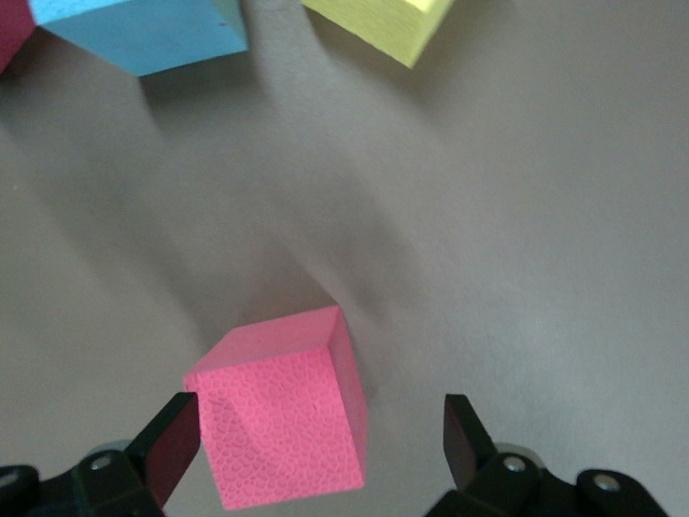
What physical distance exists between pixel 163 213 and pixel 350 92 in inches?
4.45

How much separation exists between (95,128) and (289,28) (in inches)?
4.34

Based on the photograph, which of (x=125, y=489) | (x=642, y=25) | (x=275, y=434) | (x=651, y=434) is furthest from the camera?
(x=651, y=434)

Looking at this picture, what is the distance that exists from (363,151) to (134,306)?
146 mm

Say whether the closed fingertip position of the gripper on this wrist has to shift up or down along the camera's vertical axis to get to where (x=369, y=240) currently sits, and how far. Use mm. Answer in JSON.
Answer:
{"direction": "up", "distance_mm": 73}

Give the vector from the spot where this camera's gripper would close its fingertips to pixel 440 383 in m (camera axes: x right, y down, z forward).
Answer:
(0.059, 0.001, 0.054)

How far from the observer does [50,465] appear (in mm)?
241

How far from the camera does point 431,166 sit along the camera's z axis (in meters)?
0.203

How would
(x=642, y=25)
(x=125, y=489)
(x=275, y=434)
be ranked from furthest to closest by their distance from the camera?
(x=642, y=25), (x=275, y=434), (x=125, y=489)

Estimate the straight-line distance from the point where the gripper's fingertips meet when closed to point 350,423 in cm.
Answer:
1.1

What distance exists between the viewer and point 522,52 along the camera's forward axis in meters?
0.192

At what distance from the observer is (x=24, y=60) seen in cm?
20.8

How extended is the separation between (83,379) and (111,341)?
0.029 meters

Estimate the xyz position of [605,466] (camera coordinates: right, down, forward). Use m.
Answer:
(0.137, 0.108, 0.220)

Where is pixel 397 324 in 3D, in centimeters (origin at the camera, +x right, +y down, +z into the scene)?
(2.6, 3.2, 21.5)

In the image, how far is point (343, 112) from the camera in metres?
0.202

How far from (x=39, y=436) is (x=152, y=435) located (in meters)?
0.178

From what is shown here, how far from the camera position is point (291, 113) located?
203 millimetres

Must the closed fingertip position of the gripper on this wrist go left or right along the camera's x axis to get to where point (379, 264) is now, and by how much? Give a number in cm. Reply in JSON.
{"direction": "right", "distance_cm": 2.6}

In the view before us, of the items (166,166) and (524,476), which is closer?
(524,476)

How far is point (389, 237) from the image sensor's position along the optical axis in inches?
8.23

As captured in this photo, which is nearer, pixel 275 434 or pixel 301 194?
pixel 275 434

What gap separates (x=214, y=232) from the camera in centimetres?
21.4

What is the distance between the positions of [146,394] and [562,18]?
28.3cm

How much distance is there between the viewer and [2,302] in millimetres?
228

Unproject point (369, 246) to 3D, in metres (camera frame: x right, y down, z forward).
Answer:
(0.011, -0.009, 0.210)
